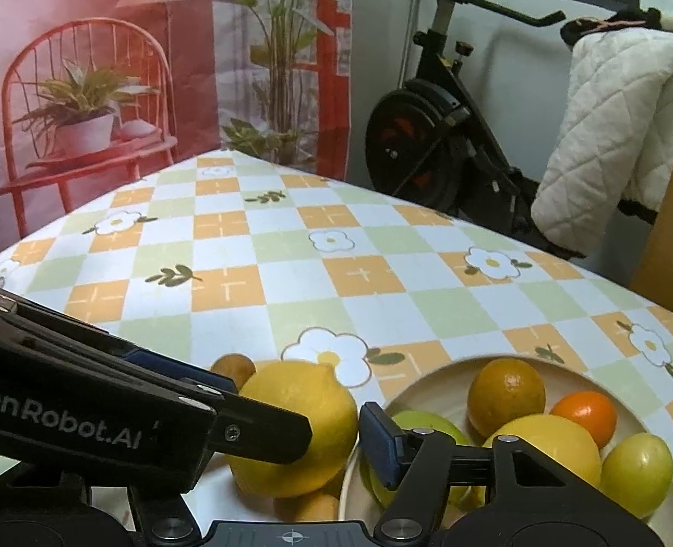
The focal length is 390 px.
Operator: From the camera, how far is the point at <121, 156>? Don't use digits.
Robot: eighty centimetres
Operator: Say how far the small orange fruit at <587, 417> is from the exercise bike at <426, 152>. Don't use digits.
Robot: one hundred ten centimetres
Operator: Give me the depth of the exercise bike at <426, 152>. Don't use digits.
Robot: one hundred fifteen centimetres
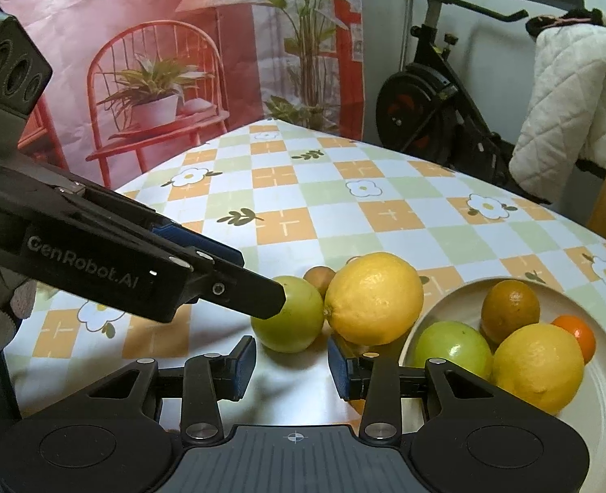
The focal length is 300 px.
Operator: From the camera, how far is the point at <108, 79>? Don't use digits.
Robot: sixty-two centimetres
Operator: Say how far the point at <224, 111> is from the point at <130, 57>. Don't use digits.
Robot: thirty-five centimetres
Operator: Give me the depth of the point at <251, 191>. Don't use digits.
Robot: thirty-five centimetres
